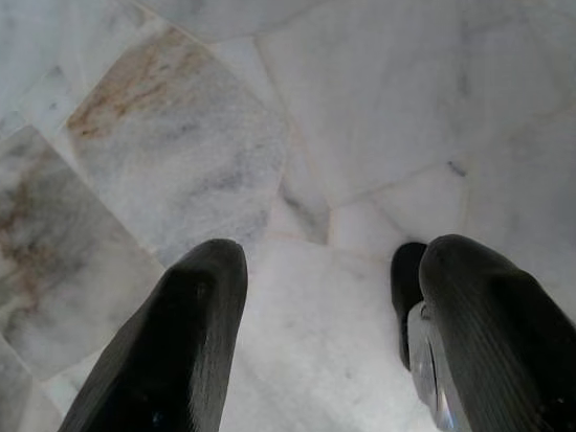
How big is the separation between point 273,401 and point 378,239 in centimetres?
31.2

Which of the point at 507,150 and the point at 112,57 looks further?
the point at 112,57

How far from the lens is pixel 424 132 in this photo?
25.72 inches

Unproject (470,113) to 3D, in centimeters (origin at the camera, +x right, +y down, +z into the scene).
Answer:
(27.8, -15.6, 64.0)

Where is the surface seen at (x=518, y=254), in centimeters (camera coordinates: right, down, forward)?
(34.2, 5.7, 61.4)

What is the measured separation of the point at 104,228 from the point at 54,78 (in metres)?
0.30

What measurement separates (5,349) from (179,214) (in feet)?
1.40

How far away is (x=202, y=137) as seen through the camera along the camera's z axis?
2.405 feet

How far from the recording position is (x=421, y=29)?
664 mm

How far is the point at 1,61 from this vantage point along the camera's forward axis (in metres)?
0.85

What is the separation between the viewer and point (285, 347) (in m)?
0.68

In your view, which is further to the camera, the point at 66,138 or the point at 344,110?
the point at 66,138

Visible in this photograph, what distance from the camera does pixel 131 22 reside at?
777mm

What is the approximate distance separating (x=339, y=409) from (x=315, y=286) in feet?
0.65

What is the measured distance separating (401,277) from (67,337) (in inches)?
23.57

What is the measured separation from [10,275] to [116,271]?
220 mm

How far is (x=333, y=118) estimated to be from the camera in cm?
68.4

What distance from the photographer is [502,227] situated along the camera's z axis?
0.62m

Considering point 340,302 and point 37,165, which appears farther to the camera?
point 37,165

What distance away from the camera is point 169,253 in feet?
2.42

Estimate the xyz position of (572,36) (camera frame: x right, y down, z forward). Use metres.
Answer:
(0.423, -0.268, 0.619)
